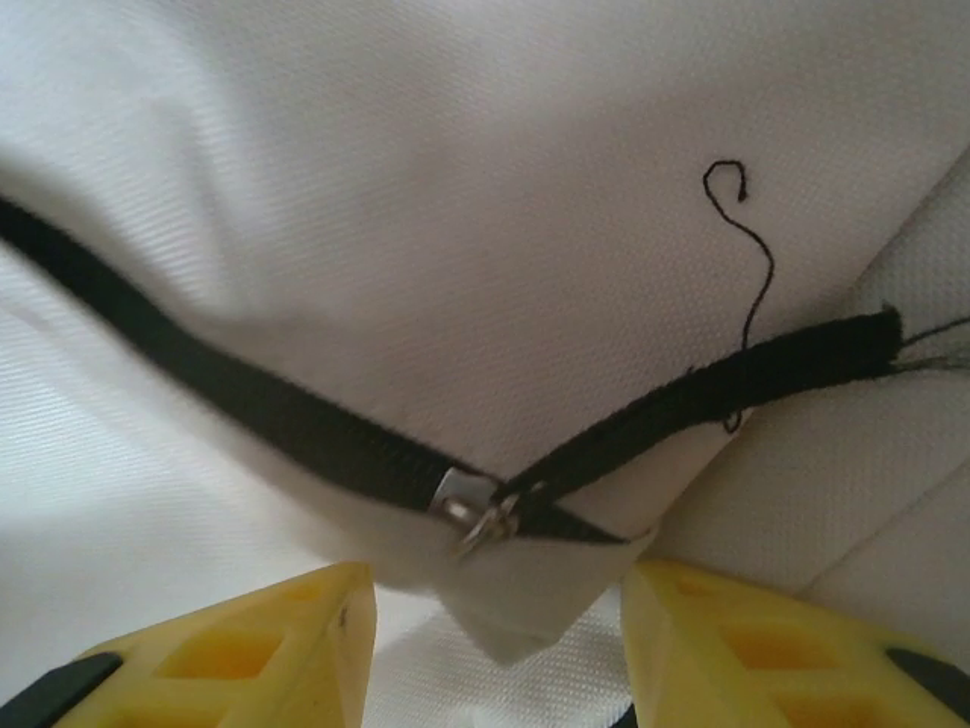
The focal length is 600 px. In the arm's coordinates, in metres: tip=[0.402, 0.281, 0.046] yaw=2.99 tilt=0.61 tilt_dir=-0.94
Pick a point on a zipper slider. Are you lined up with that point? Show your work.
Zipper slider: pixel (473, 508)
Where the gripper would land, going straight down: (504, 585)
Error right in the picture ≈ -0.004 m
Error up in the picture ≈ 0.014 m
Picture right, in the arm's axes = (cos(yaw), sin(yaw)) = (cos(2.99), sin(2.99)) = (-0.989, 0.151)
Picture up, in the arm's axes = (-sin(yaw), cos(yaw)) = (-0.151, -0.989)
Move = error right · picture right + error up · picture up = -0.004 · (-0.989, 0.151) + 0.014 · (-0.151, -0.989) = (0.002, -0.014) m
Goal = tip + move = (0.402, 0.281) + (0.002, -0.014) = (0.404, 0.267) m
Length of the move = √(0.002² + (-0.014)²) = 0.014 m
Lined up (within 0.02 m)? 0.014 < 0.02, so yes
